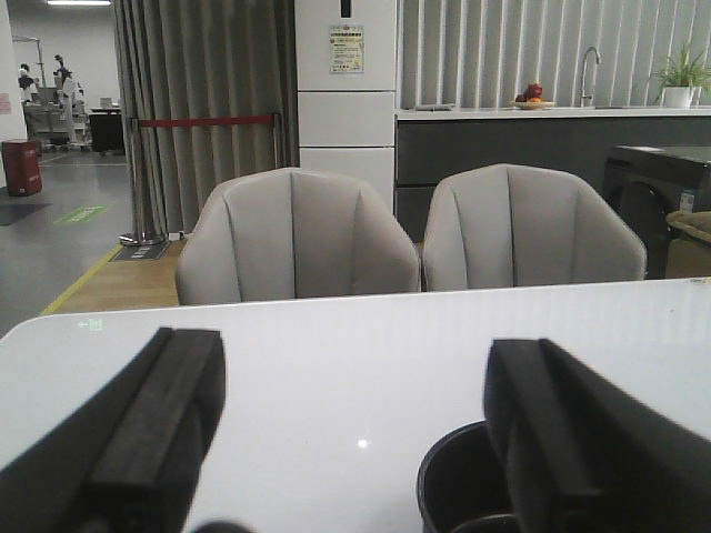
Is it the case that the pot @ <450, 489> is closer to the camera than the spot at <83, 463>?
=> nope
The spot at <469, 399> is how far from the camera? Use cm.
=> 61.4 centimetres
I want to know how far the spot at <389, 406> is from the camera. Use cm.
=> 60.0 centimetres
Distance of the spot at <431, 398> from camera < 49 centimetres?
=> nope
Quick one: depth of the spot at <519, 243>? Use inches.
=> 49.4 inches
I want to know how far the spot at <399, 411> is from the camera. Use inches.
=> 23.2 inches
